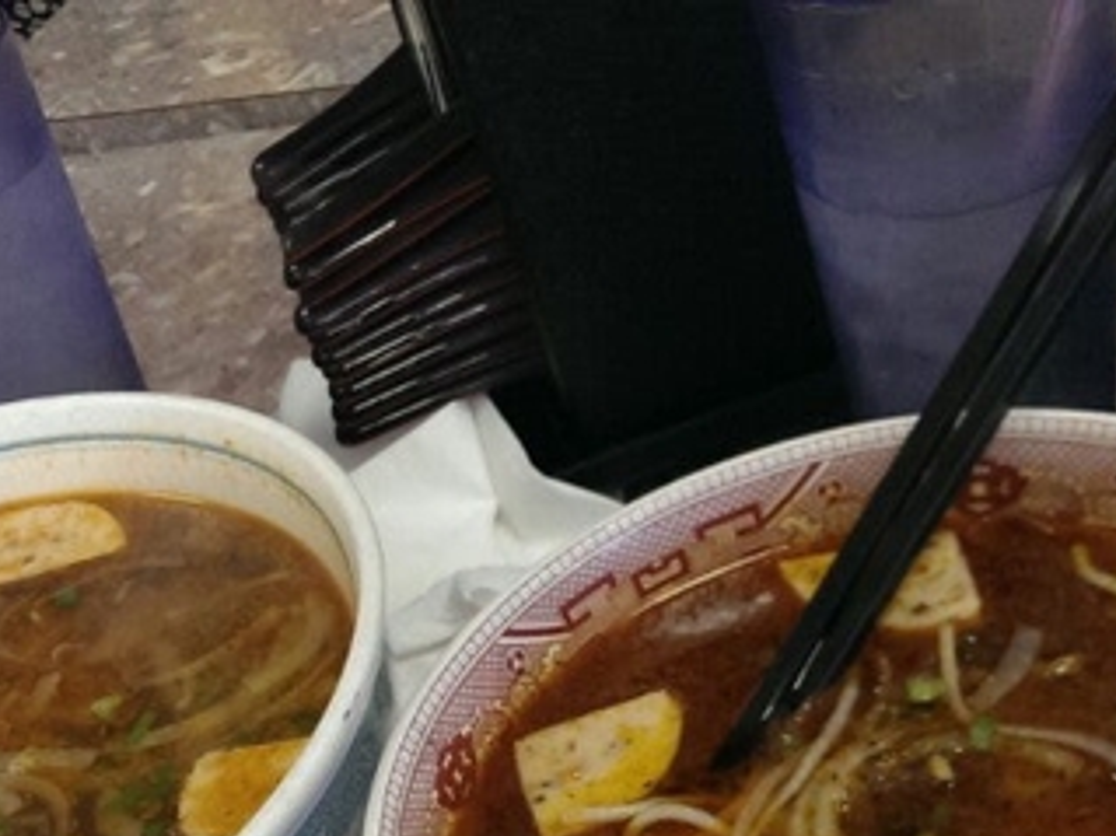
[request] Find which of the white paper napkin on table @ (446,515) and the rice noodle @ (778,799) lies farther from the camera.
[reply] white paper napkin on table
